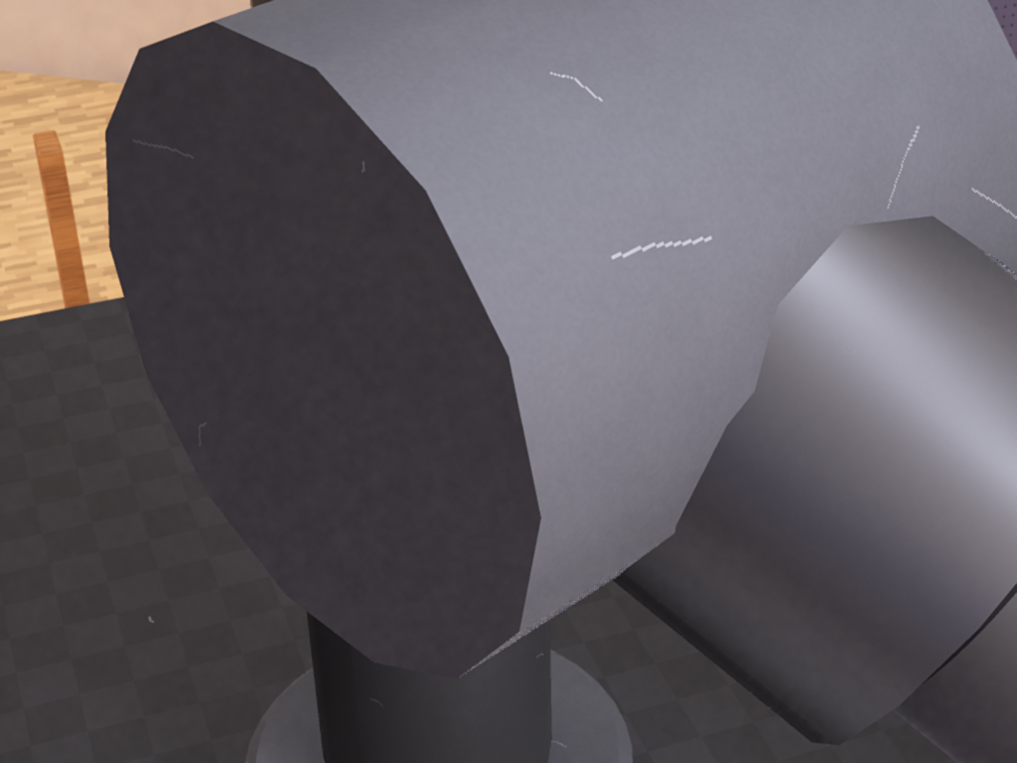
1. What's the depth to pixel 333,360? Use inches. A rough figure will do.
9 in
2. Could you work out the distance between pixel 333,360 and pixel 760,142? Use inches. A rough figure will do.
2 in
3. distance from camera to pixel 278,231? Use inches. A rough figure will do.
9 in
4. Depth of pixel 327,656 from the viewer? Use inches. A rough figure will do.
20 in
5. Distance between pixel 577,757 and pixel 327,656 please
Use inches. A rough figure will do.
3 in
